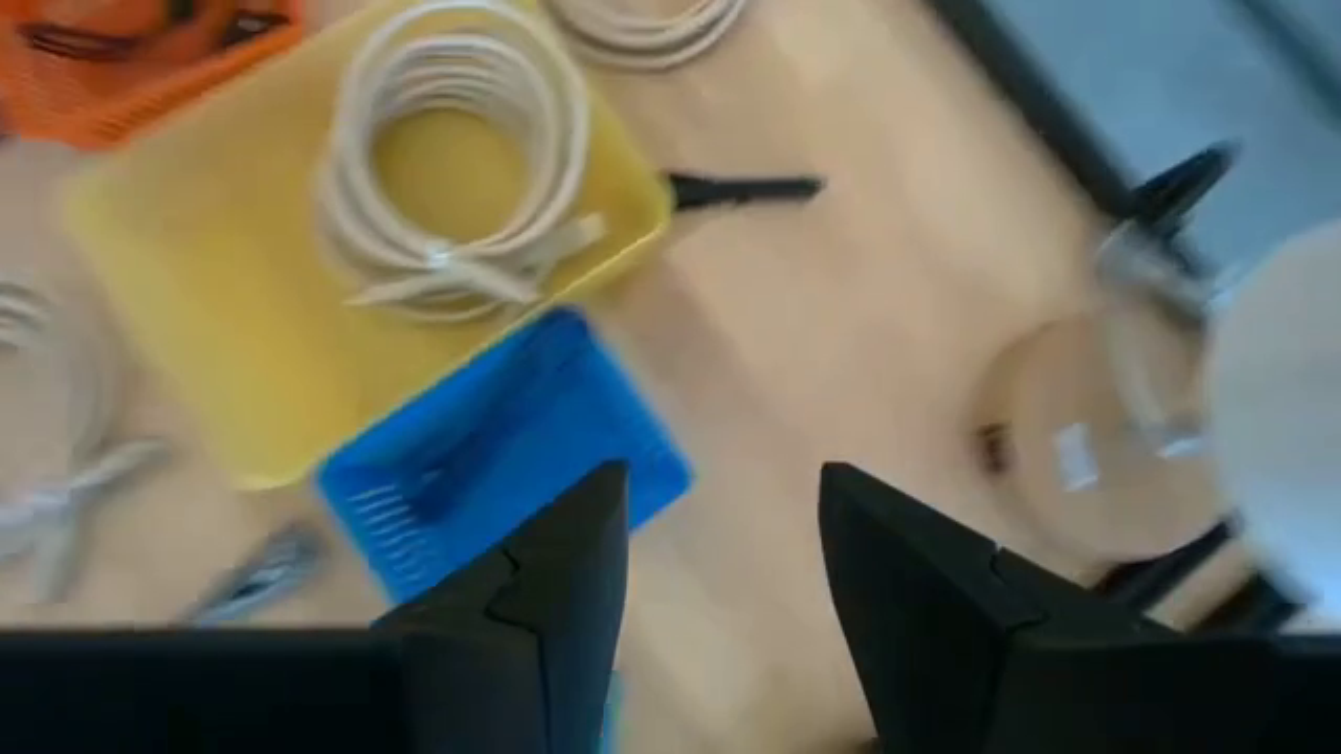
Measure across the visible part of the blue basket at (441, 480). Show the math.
Actual span ≈ 15.3 cm
Edge pixels: (370, 567), (633, 390)
Span in the image = √((633 − 370)² + (567 − 390)²) = 317 px
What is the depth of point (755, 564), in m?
0.394
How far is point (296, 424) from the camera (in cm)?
38.4
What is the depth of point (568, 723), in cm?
6.8
